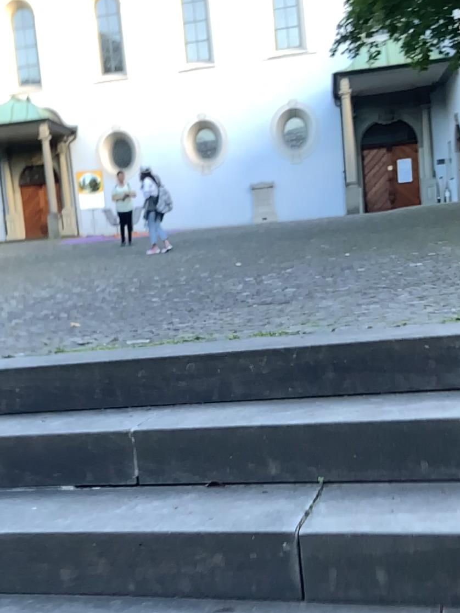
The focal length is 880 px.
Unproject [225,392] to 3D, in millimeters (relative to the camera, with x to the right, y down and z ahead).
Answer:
(-13, 234, 2394)

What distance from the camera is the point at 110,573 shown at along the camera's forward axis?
6.01 feet

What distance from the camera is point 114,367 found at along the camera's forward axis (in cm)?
255

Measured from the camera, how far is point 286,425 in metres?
2.09

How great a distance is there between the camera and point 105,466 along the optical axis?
2.20m

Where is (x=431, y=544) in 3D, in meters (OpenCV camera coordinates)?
(0.38, 0.45, 1.66)

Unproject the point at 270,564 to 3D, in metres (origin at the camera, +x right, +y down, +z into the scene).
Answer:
(0.08, 0.51, 1.73)

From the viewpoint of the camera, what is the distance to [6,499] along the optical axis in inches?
84.2

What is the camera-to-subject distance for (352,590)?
5.54 feet

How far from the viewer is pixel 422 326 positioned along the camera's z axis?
2444 millimetres

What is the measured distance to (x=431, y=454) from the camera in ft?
6.50

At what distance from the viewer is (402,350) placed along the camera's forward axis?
233cm
